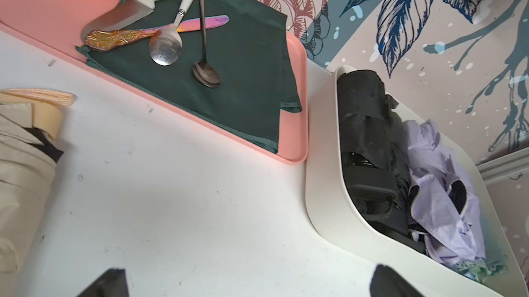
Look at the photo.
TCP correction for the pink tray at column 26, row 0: Left: 22.7 cm; up: 8.1 cm.
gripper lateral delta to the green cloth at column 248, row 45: Left: 0.3 cm.
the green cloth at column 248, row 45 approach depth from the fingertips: 36.2 cm.
